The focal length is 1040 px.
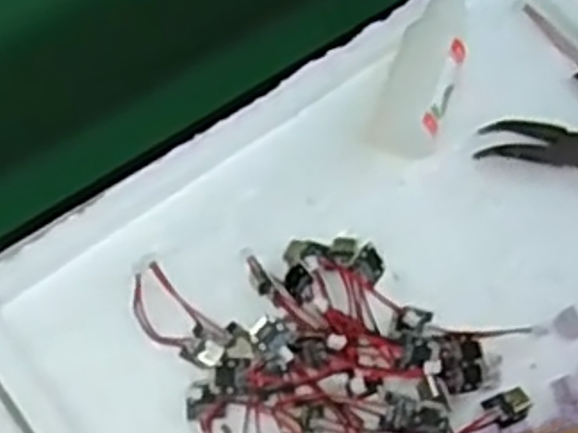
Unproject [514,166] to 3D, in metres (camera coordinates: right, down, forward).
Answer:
(0.081, -0.018, 0.370)

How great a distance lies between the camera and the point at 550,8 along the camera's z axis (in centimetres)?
39.9

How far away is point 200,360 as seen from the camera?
0.340 metres

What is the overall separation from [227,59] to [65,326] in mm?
147

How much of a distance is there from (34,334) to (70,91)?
0.395 ft

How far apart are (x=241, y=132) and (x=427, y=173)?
0.225 feet

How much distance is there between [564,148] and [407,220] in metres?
0.062

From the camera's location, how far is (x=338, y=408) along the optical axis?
333 mm

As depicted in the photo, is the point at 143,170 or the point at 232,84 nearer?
the point at 143,170

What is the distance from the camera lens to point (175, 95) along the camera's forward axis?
1.429ft

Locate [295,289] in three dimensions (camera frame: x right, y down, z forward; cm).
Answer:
(0.2, 2.5, 35.0)

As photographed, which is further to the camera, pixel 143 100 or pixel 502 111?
pixel 143 100

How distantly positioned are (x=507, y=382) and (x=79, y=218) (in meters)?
0.156

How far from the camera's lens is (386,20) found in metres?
0.396

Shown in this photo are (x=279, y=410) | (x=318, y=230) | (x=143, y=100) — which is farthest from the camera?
(x=143, y=100)

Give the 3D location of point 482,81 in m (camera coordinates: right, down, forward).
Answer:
(0.074, -0.051, 0.394)

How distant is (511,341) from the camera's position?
1.120 feet

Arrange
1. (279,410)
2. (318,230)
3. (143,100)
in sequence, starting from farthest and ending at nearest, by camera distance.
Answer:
(143,100)
(318,230)
(279,410)

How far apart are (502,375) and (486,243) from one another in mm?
49

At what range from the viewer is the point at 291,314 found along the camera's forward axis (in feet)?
1.120

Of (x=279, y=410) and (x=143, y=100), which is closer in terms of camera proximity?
(x=279, y=410)

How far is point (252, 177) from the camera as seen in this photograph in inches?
14.66

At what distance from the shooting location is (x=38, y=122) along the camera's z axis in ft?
1.396
